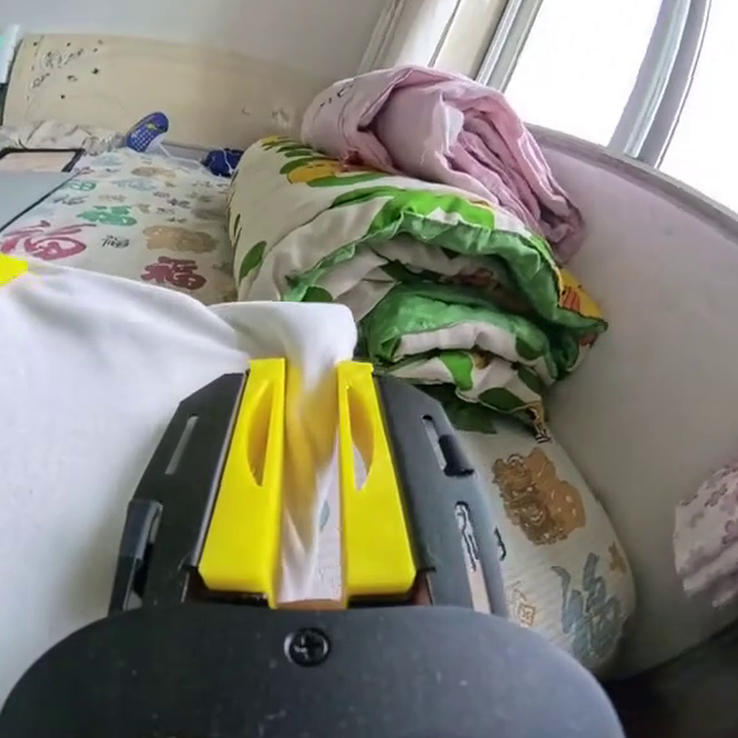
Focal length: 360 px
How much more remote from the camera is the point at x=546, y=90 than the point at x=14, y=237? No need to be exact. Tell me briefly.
Depth difference is 716 mm.
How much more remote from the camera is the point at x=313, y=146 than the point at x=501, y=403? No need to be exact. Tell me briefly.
Depth difference is 205 mm.
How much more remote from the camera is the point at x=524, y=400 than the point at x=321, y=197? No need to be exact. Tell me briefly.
Depth difference is 221 mm.
